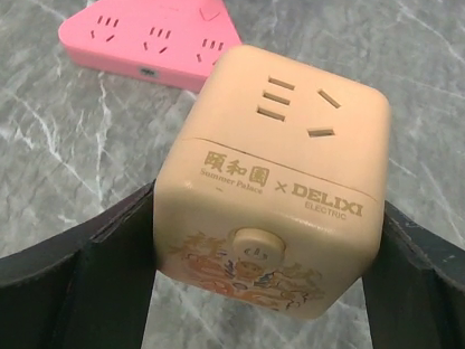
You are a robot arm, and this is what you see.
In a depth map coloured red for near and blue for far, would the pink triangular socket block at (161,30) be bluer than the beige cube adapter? yes
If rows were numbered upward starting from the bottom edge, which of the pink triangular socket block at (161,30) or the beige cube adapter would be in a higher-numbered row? the pink triangular socket block
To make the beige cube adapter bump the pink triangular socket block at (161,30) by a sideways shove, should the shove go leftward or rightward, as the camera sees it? leftward
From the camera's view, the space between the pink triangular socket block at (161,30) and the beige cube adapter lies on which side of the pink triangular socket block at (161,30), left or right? right
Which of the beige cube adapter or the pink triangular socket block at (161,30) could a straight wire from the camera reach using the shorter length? the beige cube adapter
